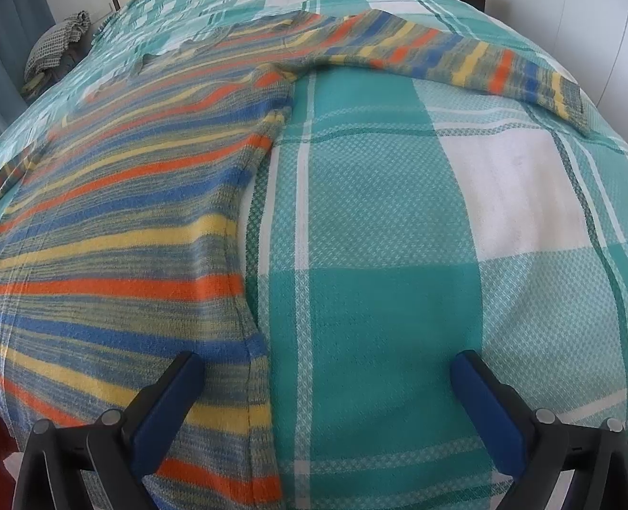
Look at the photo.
Camera-wise, the surface at 391,198 or the surface at 441,369, which is closer? Tell me briefly.
Answer:
The surface at 441,369, I think.
Which is closer to where the photo was taken from, the surface at 130,298 or the surface at 501,351? Answer in a sentence.
Answer:
That's the surface at 501,351.
Find the distance between the surface at 183,145 and the camera. Answer in mm. Tell me briefly.
Answer:
Maybe 168 millimetres.
the depth at the surface at 386,208, in mm? Answer in a sentence.
Answer:
It's about 121 millimetres away.
Find the distance between the surface at 270,53 and the camera. Answer in mm. Tell me briefly.
Answer:
Approximately 230 millimetres.
Distance from the surface at 441,369 to the surface at 386,208, in mm? Answer in a sentence.
Answer:
I get 69 millimetres.
